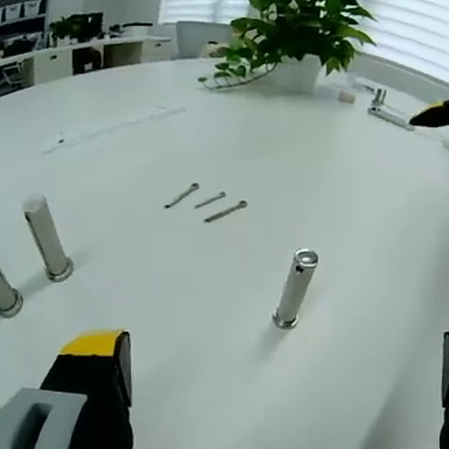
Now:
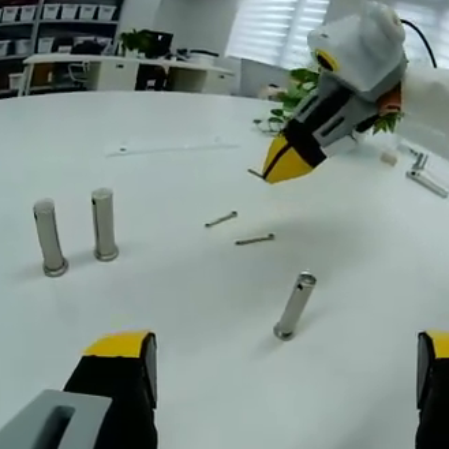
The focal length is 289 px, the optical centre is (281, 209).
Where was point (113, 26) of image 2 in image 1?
[41, 19]
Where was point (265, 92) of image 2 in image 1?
[205, 50]
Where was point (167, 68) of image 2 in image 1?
[101, 48]
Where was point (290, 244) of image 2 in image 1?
[265, 209]
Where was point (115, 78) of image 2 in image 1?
[50, 70]
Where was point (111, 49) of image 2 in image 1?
[42, 42]
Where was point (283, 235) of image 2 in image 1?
[255, 199]
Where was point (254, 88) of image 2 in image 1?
[193, 48]
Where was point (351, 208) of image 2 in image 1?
[320, 155]
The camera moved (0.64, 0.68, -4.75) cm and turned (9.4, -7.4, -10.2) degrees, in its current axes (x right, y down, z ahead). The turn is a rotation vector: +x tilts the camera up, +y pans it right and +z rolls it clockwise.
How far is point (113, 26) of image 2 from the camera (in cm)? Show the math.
Match in image 1: (41, 19)
Lens distortion: too large to triangulate
Depth ≈ 350.2 cm
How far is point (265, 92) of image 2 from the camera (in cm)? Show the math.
Match in image 1: (205, 50)
Lens distortion: too large to triangulate
Depth ≈ 160.9 cm
